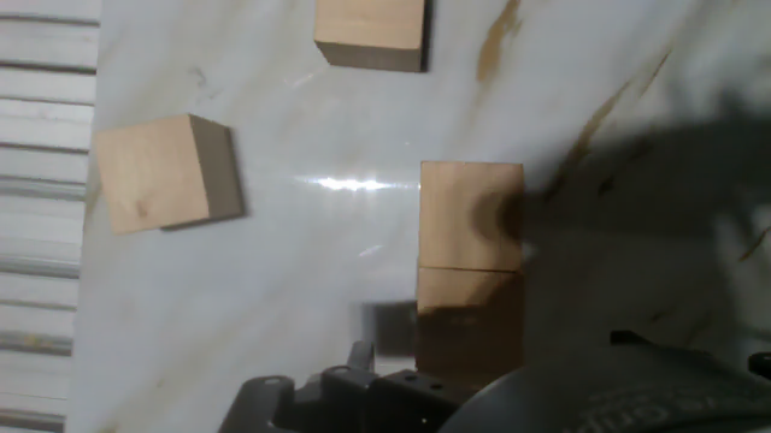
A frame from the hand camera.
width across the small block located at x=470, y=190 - 4.6 cm
